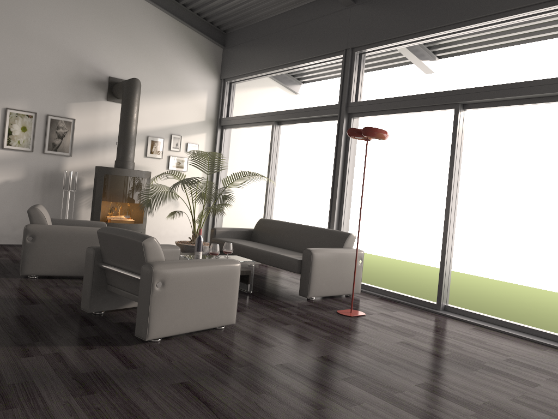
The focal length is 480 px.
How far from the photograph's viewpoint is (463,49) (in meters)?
7.05

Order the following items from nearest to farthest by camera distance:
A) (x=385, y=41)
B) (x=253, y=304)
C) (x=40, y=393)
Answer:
(x=40, y=393), (x=253, y=304), (x=385, y=41)

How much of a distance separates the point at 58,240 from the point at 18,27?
3.68 metres

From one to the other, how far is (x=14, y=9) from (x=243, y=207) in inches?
193

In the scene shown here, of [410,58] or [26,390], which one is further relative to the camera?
[410,58]

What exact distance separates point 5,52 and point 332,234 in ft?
17.0

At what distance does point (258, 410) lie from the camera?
242 centimetres

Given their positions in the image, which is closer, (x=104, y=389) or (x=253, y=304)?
(x=104, y=389)

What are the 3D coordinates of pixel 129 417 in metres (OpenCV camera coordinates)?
(-0.69, 1.05, 2.23)

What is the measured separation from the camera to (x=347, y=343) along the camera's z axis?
368 centimetres

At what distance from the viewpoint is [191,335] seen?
11.5 ft

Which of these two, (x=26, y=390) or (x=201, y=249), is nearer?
(x=26, y=390)

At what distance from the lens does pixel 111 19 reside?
300 inches

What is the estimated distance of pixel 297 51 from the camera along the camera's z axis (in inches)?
282

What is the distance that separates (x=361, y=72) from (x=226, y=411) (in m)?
4.98

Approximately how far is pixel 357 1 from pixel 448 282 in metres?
3.70

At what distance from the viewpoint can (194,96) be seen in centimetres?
859

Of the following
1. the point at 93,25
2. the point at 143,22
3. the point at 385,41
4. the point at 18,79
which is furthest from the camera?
the point at 143,22

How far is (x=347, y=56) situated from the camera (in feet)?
20.9

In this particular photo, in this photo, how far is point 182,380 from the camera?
2706 millimetres

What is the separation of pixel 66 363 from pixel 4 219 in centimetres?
490

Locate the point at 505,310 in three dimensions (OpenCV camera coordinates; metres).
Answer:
(2.61, 1.37, 5.56)

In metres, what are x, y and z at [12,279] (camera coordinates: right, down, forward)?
(-2.64, 0.87, 4.78)
